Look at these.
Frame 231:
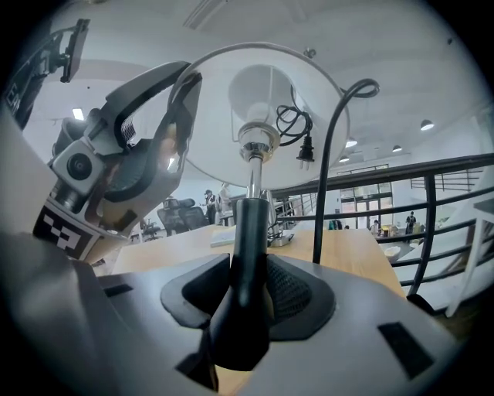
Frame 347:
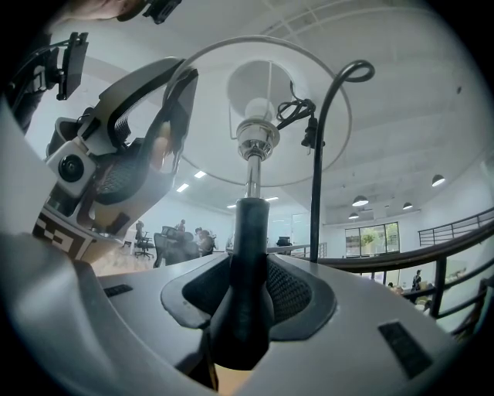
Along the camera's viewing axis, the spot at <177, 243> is 150.3 cm out.
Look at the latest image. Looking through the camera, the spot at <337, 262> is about 49.5 cm away.
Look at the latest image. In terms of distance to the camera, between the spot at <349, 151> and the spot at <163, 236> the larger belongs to the spot at <349, 151>.
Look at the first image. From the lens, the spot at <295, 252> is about 38.7 cm away.
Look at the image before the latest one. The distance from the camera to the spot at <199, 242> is 65.1 cm.
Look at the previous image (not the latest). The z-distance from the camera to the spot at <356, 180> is 51.8 cm.
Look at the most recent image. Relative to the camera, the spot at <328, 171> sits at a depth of 362.4 cm.
